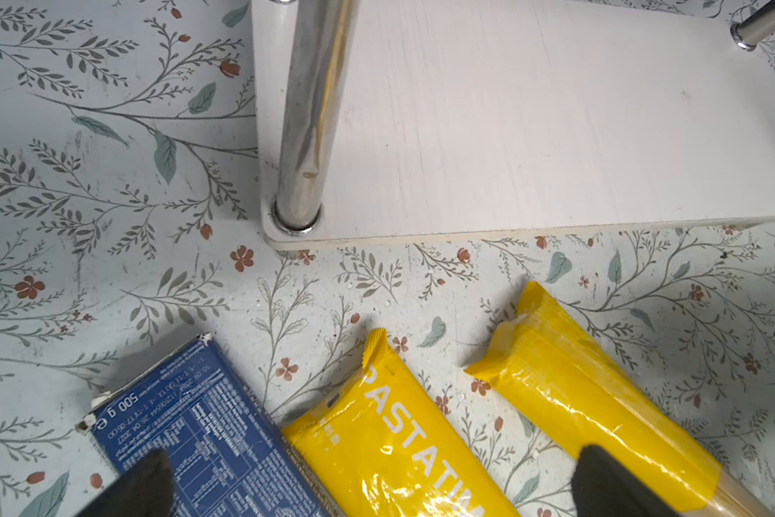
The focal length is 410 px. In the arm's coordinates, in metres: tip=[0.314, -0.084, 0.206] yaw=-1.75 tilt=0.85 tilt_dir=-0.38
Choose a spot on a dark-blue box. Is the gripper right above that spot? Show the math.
Dark-blue box: pixel (232, 491)
Where the gripper would land: (305, 428)
Error right in the image ≈ -0.041 m
Error up in the image ≈ -0.029 m
Image right, in the arm's axes = (cos(yaw), sin(yaw)) = (cos(-1.75), sin(-1.75)) = (-0.178, -0.984)
Image up, in the arm's axes = (-sin(yaw), cos(yaw)) = (0.984, -0.178)
Move = error right · image right + error up · image up = -0.041 · (-0.178, -0.984) + (-0.029) · (0.984, -0.178) = (-0.021, 0.046) m
New position = tip + move = (0.314, -0.084) + (-0.021, 0.046) = (0.293, -0.038) m
Distance to move = √((-0.021)² + 0.046²) = 0.051 m
Lined up (within 0.02 m)? 0.051 ≥ 0.02, so no
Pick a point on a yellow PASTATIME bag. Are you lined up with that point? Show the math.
Yellow PASTATIME bag: pixel (408, 458)
Where the gripper would land: (305, 428)
Error right in the image ≈ 0.063 m
Error up in the image ≈ -0.017 m
Image right, in the arm's axes = (cos(yaw), sin(yaw)) = (cos(-1.75), sin(-1.75)) = (-0.178, -0.984)
Image up, in the arm's axes = (-sin(yaw), cos(yaw)) = (0.984, -0.178)
Move = error right · image right + error up · image up = 0.063 · (-0.178, -0.984) + (-0.017) · (0.984, -0.178) = (-0.028, -0.059) m
New position = tip + move = (0.314, -0.084) + (-0.028, -0.059) = (0.286, -0.143) m
Distance to move = √((-0.028)² + (-0.059)²) = 0.065 m
Lined up (within 0.02 m)? 0.065 ≥ 0.02, so no
